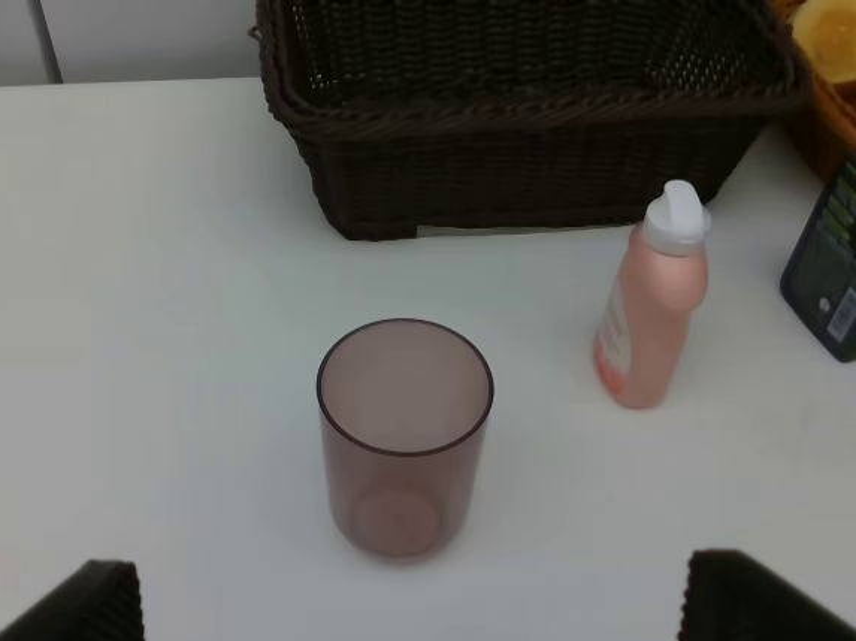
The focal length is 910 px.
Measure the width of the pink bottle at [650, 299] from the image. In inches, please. 1.7
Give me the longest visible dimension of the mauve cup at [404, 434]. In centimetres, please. 10.9
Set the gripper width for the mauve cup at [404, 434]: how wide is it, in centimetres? 6.2
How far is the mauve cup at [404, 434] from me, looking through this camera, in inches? 16.3
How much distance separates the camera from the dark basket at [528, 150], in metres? 0.495
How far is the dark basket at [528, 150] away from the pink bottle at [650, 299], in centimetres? 12.1
